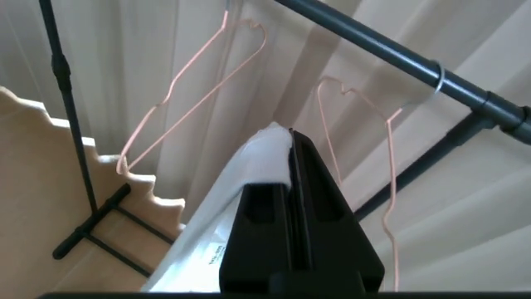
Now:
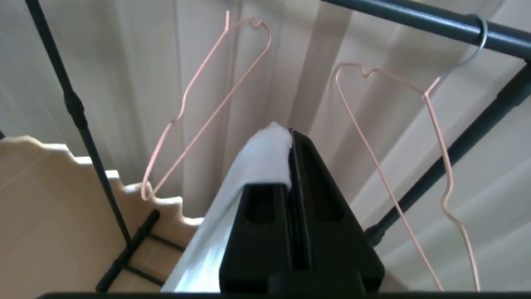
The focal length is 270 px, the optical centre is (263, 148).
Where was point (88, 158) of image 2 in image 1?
[65, 121]
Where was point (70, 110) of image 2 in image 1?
[56, 72]
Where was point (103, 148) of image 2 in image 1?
[83, 115]
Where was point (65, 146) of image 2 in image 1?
[42, 105]
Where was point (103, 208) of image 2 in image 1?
[73, 173]
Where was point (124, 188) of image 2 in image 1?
[99, 157]
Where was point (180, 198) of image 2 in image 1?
[154, 177]
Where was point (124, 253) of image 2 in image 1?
[88, 222]
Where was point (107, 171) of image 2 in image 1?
[83, 138]
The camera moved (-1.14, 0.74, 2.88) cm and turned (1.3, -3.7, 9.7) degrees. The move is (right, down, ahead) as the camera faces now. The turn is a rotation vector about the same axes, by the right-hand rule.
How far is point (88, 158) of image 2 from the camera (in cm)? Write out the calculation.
Same point in image 1: (65, 121)
Lens distortion: small
Without the rotation = (65, 121) rotated by (-1.3, 3.7, -9.7) degrees = (90, 159)
Disparity in x = 90 - 88 = 2 px, too small to triangulate
Estimated depth ≈ 144.8 cm
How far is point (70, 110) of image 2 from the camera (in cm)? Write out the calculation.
Same point in image 1: (56, 72)
Lens distortion: small
Without the rotation = (56, 72) rotated by (-1.3, 3.7, -9.7) degrees = (75, 115)
Disparity in x = 75 - 70 = 5 px, too small to triangulate
Estimated depth ≈ 61.6 cm
